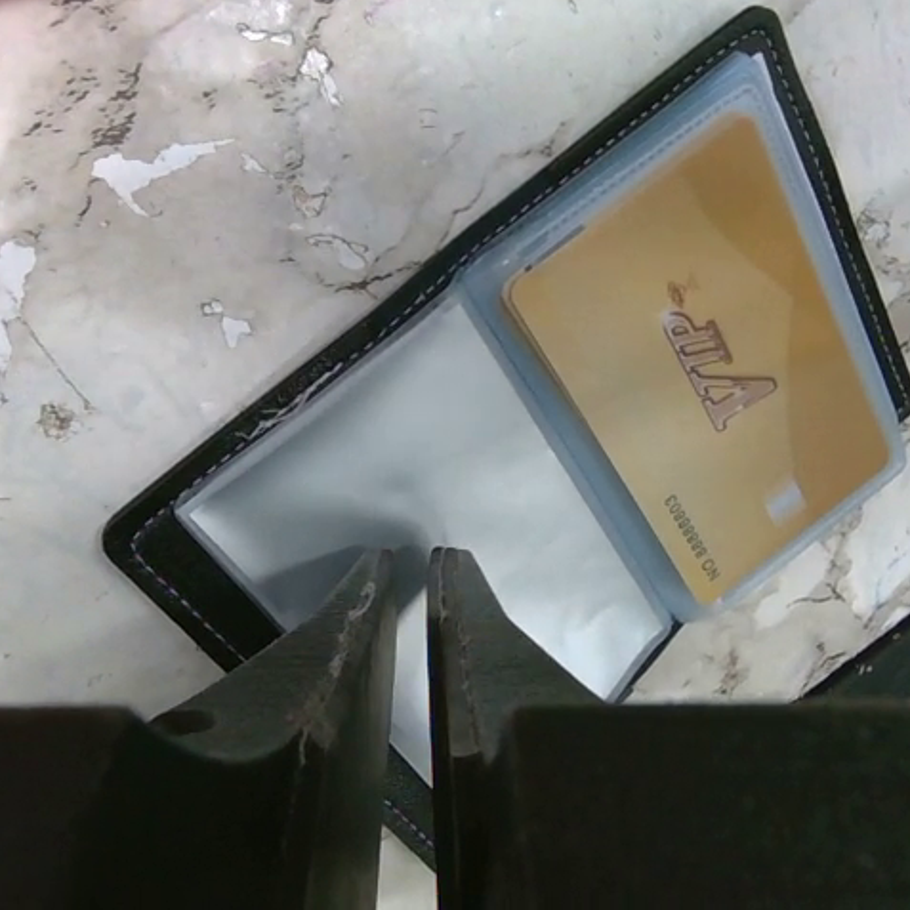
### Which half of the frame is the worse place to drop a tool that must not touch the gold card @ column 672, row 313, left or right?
Right

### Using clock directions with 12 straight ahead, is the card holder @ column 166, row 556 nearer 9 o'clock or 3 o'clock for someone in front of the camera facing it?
3 o'clock

